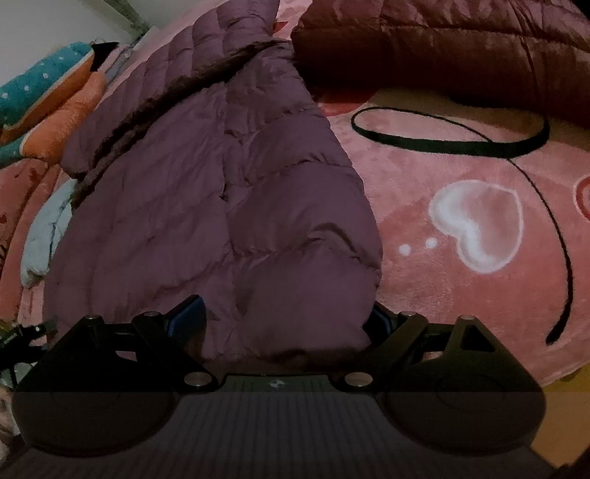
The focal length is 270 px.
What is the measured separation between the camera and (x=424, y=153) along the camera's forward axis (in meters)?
0.15

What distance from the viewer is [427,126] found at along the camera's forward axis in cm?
15.5

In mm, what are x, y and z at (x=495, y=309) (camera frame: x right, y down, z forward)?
(97, 30, 106)

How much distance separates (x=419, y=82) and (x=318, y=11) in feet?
0.30

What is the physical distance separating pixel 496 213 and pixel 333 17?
0.17m

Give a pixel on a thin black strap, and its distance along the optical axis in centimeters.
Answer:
(442, 142), 14.7 centimeters

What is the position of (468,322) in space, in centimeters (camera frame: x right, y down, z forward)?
(6.0, 2.6, 7.9)

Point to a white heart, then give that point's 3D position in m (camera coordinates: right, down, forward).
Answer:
(479, 224), at (0.098, -0.012, 0.122)

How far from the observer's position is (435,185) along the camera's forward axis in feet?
0.47

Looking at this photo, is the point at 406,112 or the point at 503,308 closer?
the point at 503,308

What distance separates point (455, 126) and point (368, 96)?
2.98 inches

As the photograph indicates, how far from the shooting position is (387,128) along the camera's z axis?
0.562ft

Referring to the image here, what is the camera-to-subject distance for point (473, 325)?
0.250 ft

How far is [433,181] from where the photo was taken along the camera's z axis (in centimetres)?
14.3

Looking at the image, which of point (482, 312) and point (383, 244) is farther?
point (383, 244)

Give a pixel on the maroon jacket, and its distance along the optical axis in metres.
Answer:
(460, 47), 0.105 metres

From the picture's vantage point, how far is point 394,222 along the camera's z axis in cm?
14.8

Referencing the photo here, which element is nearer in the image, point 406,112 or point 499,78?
point 499,78

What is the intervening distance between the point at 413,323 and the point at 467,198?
8.8cm

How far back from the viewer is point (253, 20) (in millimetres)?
261
